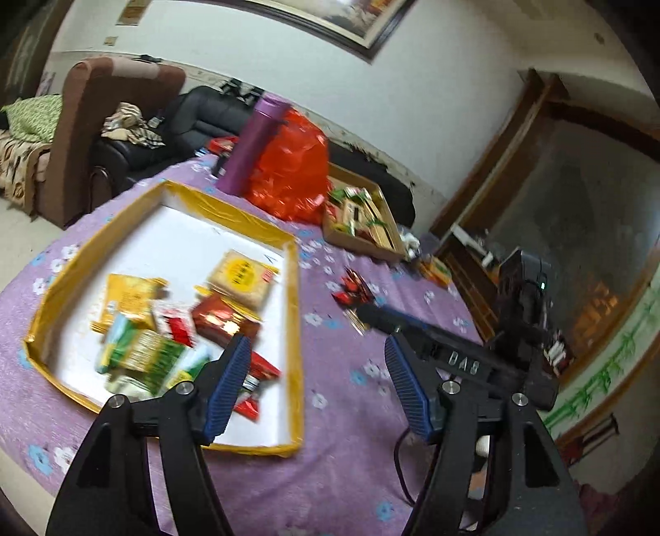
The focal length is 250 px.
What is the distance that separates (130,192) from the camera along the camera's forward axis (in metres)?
0.311

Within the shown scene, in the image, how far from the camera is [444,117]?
1541mm

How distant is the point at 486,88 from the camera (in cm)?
131.5

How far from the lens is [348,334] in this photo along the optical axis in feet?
1.171

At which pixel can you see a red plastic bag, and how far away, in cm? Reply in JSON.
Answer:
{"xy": [288, 178], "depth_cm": 50.0}

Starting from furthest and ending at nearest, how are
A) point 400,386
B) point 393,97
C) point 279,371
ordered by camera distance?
point 393,97 → point 279,371 → point 400,386

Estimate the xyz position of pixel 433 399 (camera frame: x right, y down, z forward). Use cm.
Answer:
(3.9, 4.3, 7.1)

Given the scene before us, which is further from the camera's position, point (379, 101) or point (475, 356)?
point (379, 101)

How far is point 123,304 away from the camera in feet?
0.549

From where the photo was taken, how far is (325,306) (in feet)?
1.236

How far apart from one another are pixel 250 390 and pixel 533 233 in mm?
1866

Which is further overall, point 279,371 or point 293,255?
point 293,255

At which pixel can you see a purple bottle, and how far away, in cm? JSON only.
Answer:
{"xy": [255, 144], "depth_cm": 43.9}

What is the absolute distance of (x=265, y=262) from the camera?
1.230ft

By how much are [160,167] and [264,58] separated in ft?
3.449

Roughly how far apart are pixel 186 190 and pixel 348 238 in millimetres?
331

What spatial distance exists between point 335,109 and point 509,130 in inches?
53.23

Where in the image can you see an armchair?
[82,123]

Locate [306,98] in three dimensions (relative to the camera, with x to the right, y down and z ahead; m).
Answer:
(-0.081, -1.203, 1.487)

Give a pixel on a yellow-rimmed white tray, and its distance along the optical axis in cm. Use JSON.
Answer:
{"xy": [294, 288], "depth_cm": 30.4}

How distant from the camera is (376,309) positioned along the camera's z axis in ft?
0.608

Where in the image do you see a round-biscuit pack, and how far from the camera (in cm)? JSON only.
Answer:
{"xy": [243, 276], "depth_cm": 29.6}
